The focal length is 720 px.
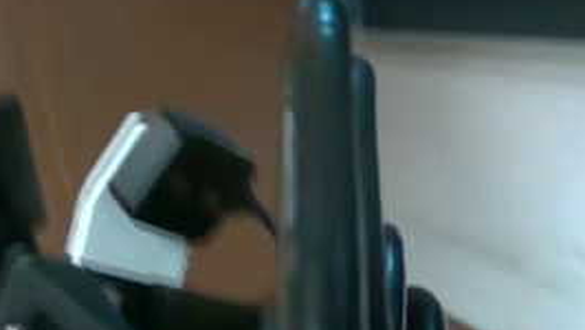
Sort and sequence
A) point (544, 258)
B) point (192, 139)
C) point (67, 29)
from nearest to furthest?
point (192, 139) < point (544, 258) < point (67, 29)

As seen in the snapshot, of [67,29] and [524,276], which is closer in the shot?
[524,276]

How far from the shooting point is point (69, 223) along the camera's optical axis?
100.1cm

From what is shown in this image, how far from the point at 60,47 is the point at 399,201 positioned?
506 millimetres

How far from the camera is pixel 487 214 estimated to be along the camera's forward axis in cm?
87.7

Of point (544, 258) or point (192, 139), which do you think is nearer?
point (192, 139)

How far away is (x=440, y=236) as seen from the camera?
979mm

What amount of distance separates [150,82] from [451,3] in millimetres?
440

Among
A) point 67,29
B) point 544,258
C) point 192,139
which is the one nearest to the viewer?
point 192,139

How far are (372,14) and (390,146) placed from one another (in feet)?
0.88

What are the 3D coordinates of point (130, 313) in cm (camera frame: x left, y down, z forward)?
(6.0, 5.6, 27.7)

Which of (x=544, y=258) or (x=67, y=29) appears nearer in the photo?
(x=544, y=258)

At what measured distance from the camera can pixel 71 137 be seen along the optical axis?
981 millimetres

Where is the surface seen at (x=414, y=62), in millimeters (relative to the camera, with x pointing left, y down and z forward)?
(-164, -135, 938)

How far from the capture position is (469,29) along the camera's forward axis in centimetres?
99.6

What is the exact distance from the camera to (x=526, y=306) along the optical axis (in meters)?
0.85

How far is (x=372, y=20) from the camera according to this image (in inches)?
46.73

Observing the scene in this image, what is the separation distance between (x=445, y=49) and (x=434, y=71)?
0.03m

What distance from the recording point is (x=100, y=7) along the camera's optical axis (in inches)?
38.10

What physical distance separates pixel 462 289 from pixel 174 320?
736mm

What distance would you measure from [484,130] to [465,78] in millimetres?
68

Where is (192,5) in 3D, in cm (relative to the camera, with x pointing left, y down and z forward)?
(13.5, -22.1, 102.4)

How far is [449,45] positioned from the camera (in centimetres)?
87.9
